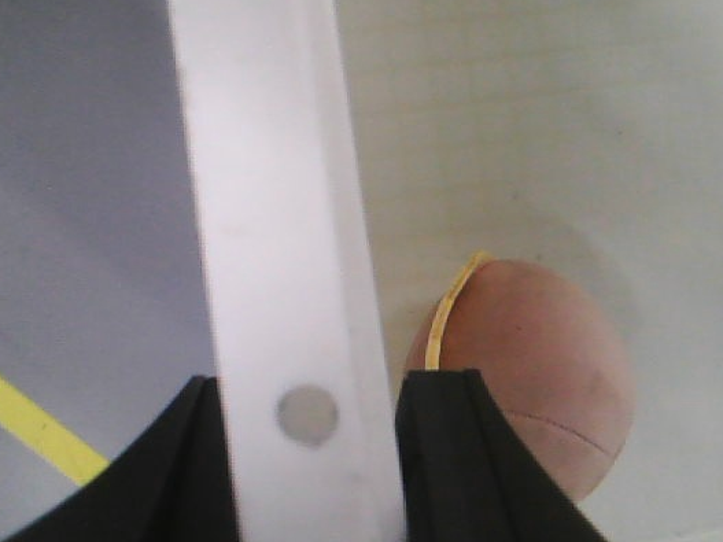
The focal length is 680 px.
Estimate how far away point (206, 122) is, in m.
0.07
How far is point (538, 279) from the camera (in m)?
0.23
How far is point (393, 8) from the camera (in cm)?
31.1
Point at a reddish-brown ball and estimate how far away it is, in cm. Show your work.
Location: (537, 361)
Endpoints: (468, 283), (623, 442)
Size in pixels = √((623 − 468)² + (442 − 283)²) = 222 px
True size ≈ 7.2 cm
Depth = focal length × true size ÷ size in pixels = 680 × 7.2 ÷ 222 = 22.1 cm
